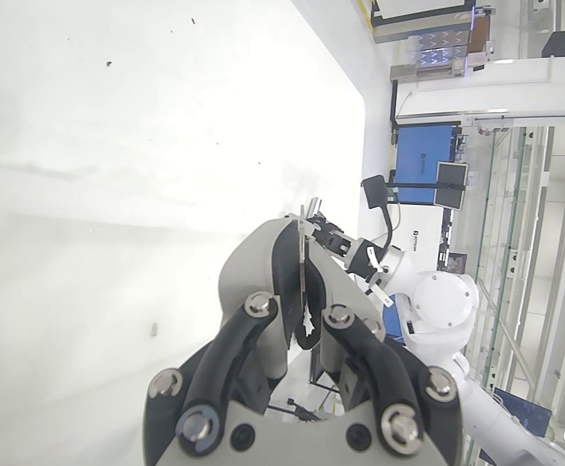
camera depth of the thin metal key near column 301, row 261 (cm) ... 12
camera depth of pixel column 161, row 243 (cm) ... 24
camera depth of pixel column 162, row 206 (cm) ... 24
